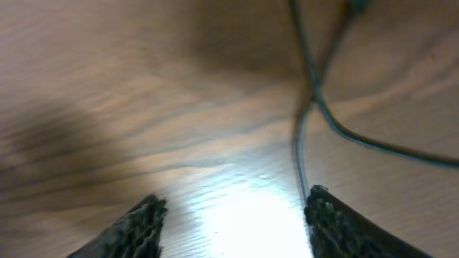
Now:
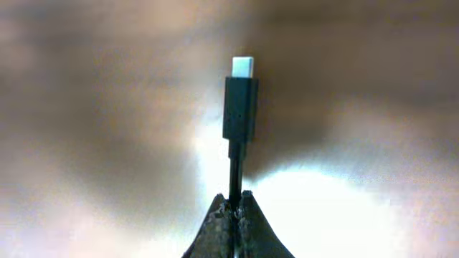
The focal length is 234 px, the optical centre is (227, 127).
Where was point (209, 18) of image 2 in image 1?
[158, 123]
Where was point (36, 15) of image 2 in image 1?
[66, 142]
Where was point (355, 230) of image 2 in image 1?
[260, 204]
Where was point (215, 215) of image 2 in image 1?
on the gripper
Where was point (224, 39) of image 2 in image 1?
[167, 131]
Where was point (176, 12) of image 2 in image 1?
[142, 124]
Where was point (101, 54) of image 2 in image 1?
[106, 153]
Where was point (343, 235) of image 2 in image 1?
[256, 210]
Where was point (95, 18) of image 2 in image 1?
[101, 136]
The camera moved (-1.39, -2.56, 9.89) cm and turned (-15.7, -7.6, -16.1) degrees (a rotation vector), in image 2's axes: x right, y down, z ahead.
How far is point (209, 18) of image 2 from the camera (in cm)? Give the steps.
Same point in image 1: (158, 123)
Lens distortion: small
With the camera's turn undone = (158, 123) rotated by (15.7, 7.6, 16.1) degrees = (201, 43)
Disparity in y = 43 − 18 = 25 px
Pixels from centre = 43 − 127 = -84 px
Depth = (focal length × move down − pixels from centre × move ahead) ÷ disparity = (234 × (-2.56) − (-84) × 9.89) ÷ 25 = (-599.04 − (-830.76)) ÷ 25 = 231.72 ÷ 25 = 9.3 cm
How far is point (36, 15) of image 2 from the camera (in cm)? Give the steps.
Same point in image 1: (66, 142)
Lens distortion: small
With the camera's turn undone = (66, 142) rotated by (15.7, 7.6, 16.1) degrees = (113, 39)
Disparity in x = 113 − 36 = 77 px
Pixels from centre = 113 − 227 = -114 px
Depth = (focal length × move right − pixels from centre × move ahead) ÷ disparity = (234 × (-1.39) − (-114) × 9.89) ÷ 77 = (-325.26 − (-1127.46)) ÷ 77 = 802.2 ÷ 77 = 10.4 cm
